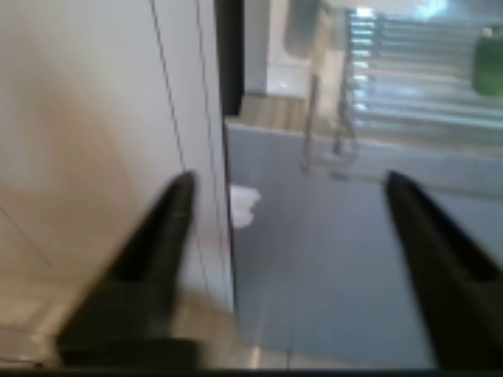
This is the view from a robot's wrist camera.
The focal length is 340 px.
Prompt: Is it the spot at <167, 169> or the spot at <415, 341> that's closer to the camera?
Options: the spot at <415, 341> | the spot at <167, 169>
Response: the spot at <167, 169>

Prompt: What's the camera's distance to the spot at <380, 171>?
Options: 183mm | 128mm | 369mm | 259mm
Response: 369mm

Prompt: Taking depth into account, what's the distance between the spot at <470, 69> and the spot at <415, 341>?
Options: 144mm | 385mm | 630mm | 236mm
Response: 630mm

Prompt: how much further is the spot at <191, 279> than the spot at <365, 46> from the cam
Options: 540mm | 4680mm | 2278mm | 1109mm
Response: 540mm

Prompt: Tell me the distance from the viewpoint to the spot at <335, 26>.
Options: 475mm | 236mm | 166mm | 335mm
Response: 335mm

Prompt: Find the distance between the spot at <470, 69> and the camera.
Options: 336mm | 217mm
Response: 336mm

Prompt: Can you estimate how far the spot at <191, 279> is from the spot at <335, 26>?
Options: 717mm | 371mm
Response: 717mm

